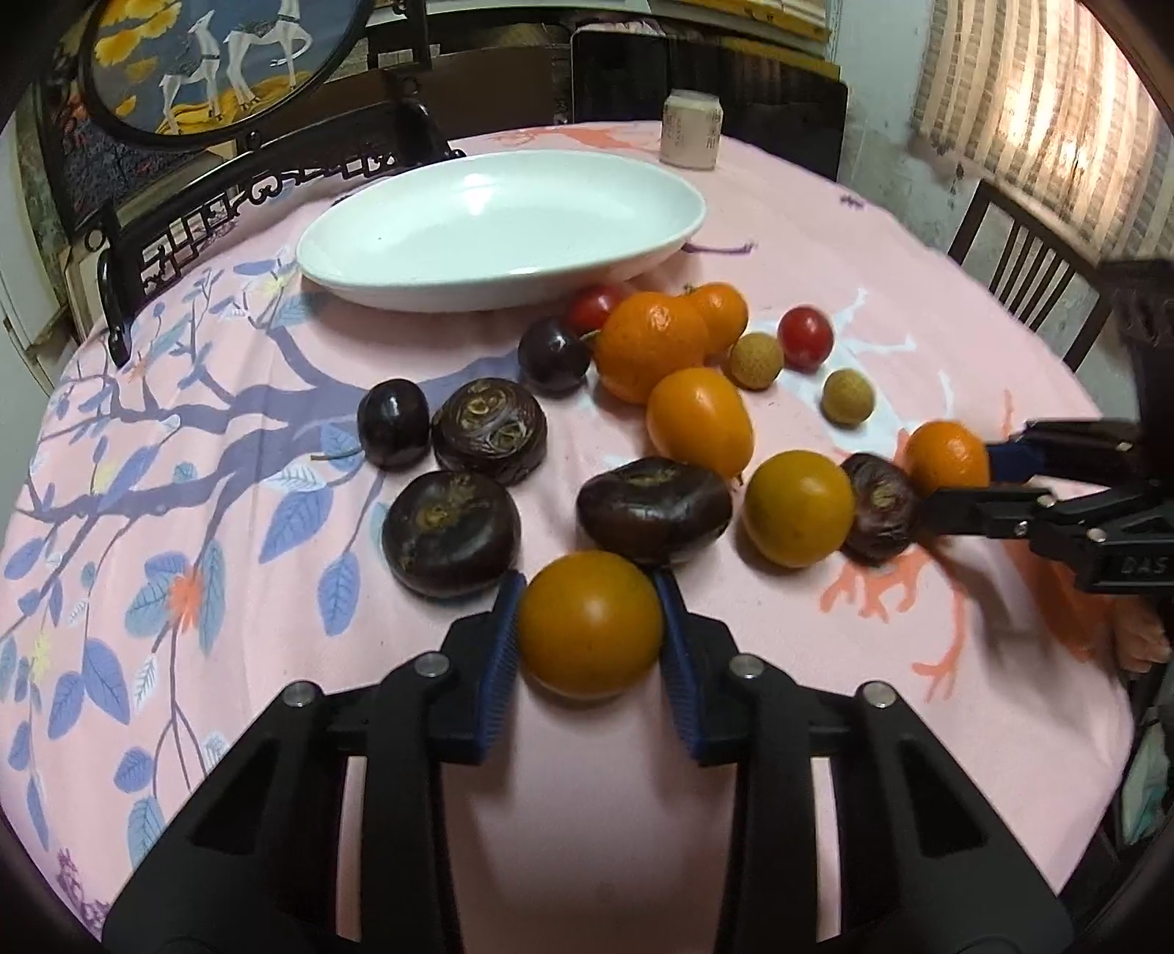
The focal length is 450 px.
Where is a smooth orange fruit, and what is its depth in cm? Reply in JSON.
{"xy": [591, 624], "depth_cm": 9.3}
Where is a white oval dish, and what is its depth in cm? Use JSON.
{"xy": [500, 228], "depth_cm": 26.9}
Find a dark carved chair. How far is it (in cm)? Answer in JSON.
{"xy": [243, 199], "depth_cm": 27.7}
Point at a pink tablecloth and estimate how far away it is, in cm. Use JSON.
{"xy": [844, 243], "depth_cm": 30.3}
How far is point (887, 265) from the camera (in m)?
0.288
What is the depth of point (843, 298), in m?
0.247
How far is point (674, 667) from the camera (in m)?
0.089
